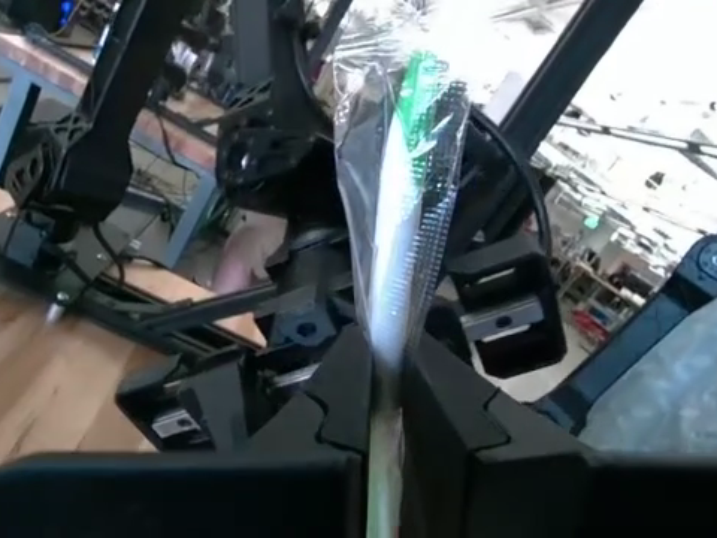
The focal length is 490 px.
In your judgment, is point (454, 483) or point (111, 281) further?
point (111, 281)

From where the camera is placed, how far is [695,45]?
3.706 meters

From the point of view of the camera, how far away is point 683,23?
142.47 inches

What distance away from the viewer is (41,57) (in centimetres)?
122.7

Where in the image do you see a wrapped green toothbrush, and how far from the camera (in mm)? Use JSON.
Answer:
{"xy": [404, 224], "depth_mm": 95}

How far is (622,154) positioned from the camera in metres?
4.167

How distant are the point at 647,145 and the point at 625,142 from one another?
0.174 m

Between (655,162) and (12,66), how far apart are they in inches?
175.79

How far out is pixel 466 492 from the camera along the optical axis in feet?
0.216

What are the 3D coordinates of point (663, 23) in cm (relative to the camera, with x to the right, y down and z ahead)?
(225.9, -182.1, 369.1)

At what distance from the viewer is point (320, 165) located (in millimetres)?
269

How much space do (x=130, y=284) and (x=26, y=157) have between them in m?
0.174

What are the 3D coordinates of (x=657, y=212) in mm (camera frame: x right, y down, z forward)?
(2509, -469, 4174)

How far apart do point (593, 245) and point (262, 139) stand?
4.306 m

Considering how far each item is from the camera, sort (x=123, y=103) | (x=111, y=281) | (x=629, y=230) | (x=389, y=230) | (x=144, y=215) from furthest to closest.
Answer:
(x=629, y=230), (x=144, y=215), (x=111, y=281), (x=123, y=103), (x=389, y=230)

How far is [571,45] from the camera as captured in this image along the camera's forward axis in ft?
1.310

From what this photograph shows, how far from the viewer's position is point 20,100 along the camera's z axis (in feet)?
4.224

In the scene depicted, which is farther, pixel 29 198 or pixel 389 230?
pixel 29 198
